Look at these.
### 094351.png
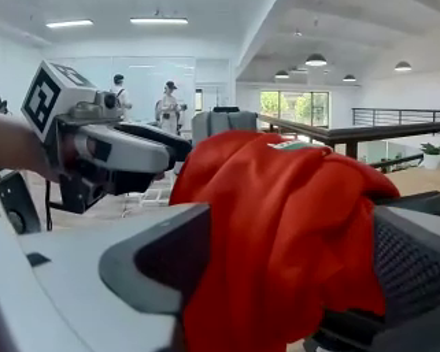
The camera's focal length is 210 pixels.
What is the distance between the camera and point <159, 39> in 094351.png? about 16.5 feet
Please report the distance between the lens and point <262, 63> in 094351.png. about 18.7 feet
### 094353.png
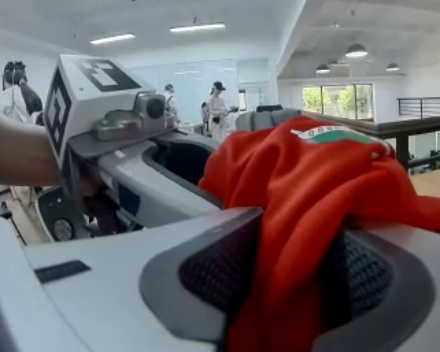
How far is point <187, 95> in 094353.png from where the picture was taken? about 19.0 feet
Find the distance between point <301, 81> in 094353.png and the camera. about 17.9 feet
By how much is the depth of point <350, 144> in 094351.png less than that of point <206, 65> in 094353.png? 14.5 feet
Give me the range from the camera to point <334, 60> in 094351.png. about 17.3 feet
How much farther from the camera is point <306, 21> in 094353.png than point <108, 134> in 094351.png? 5.7 feet
